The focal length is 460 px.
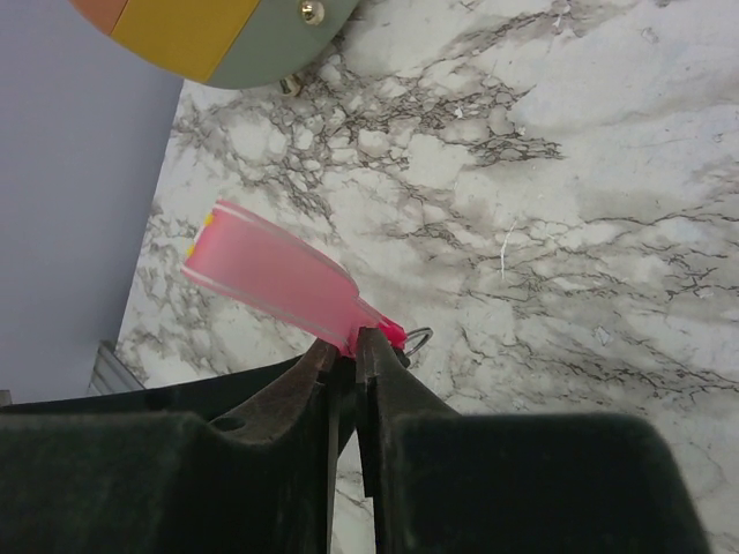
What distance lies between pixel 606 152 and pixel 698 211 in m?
0.062

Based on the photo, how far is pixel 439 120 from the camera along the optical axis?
358 millimetres

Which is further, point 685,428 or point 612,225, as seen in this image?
point 612,225

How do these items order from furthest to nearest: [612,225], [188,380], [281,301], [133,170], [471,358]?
[133,170], [188,380], [471,358], [612,225], [281,301]

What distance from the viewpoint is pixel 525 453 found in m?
0.034

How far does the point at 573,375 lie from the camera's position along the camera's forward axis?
276 mm

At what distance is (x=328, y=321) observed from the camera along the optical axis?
0.468 ft

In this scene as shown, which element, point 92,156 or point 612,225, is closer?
point 612,225

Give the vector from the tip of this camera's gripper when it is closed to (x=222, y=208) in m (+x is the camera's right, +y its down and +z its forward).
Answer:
(-0.033, -0.037, -0.029)

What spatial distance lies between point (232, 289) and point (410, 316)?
245mm

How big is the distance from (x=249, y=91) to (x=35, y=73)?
10.57 inches

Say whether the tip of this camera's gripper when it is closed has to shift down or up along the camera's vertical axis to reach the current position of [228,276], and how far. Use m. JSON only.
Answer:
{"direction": "up", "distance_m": 0.019}

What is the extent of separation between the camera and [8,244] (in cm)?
57.9

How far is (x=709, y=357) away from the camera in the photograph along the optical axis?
23.6 cm

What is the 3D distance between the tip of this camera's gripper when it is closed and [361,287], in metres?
0.240

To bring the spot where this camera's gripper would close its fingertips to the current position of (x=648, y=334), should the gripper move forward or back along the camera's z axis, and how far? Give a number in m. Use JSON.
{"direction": "forward", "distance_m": 0.105}

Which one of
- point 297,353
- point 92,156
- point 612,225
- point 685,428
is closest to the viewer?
point 685,428

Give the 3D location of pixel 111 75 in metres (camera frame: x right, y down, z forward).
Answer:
(-0.348, -0.272, 0.601)

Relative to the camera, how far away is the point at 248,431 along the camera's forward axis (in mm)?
70

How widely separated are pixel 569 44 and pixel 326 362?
0.962 ft

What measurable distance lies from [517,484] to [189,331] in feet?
1.871

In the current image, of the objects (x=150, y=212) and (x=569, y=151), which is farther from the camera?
(x=150, y=212)

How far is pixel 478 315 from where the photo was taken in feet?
1.049

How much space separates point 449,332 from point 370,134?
0.626 ft

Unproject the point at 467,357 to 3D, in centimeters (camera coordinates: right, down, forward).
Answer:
(6.7, 5.5, 32.1)

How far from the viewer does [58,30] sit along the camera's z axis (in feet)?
1.796

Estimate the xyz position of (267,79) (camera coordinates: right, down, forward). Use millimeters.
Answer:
(-98, -188, 424)
